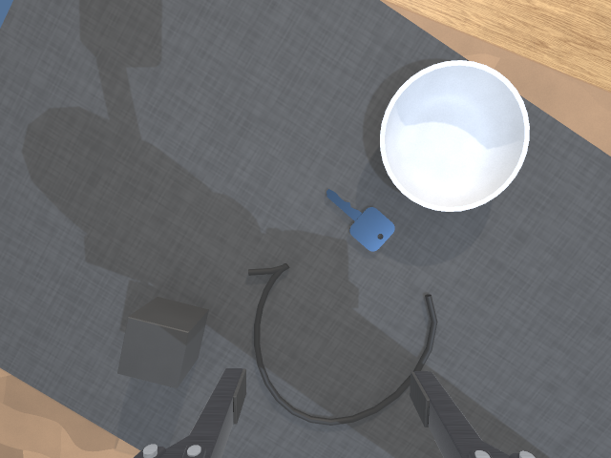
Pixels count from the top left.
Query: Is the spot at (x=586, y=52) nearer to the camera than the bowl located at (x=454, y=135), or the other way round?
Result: The bowl located at (x=454, y=135) is closest.
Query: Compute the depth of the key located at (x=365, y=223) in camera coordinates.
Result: Somewhere near 225 millimeters.
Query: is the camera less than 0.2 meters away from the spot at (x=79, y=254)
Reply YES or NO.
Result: NO.
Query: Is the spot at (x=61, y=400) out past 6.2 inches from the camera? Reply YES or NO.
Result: YES.
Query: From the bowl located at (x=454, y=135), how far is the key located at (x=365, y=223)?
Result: Estimated: 82 millimeters.
